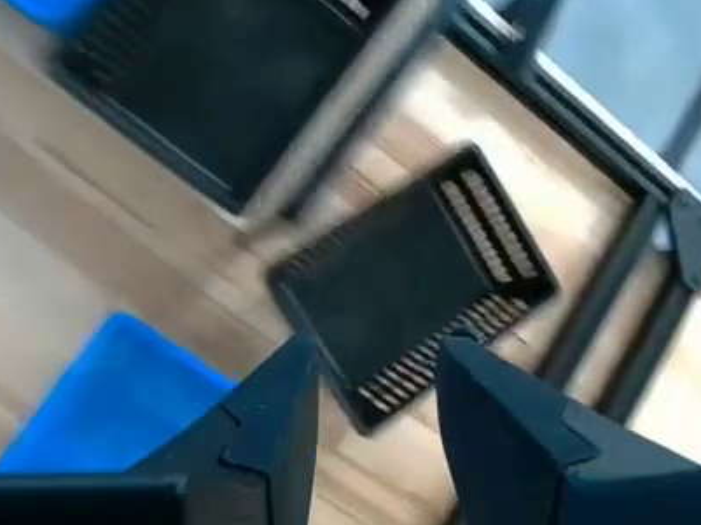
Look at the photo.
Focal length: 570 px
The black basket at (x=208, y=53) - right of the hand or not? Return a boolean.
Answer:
false
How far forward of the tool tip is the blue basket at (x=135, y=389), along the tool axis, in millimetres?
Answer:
196 mm
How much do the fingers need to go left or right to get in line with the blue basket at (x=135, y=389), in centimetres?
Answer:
left by 12.6 cm
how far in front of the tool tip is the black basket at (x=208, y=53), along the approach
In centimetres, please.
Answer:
25.2 cm
